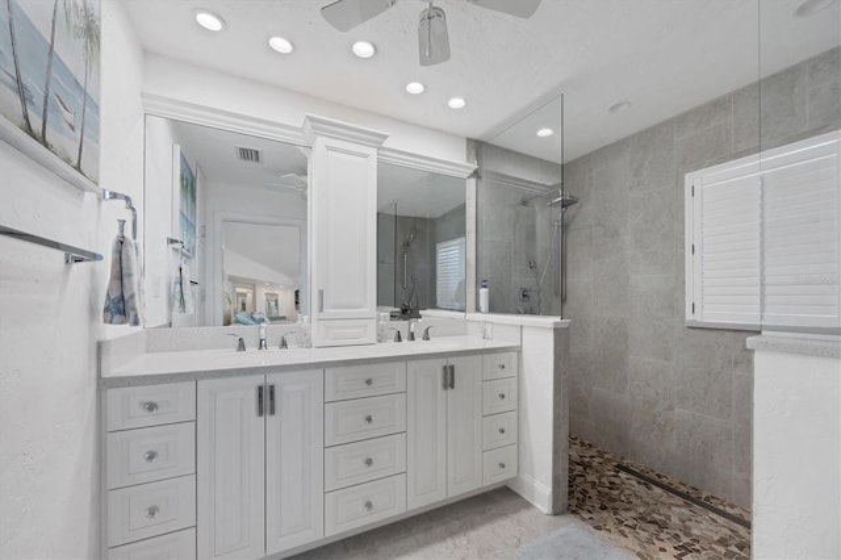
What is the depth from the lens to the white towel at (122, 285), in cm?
125.6
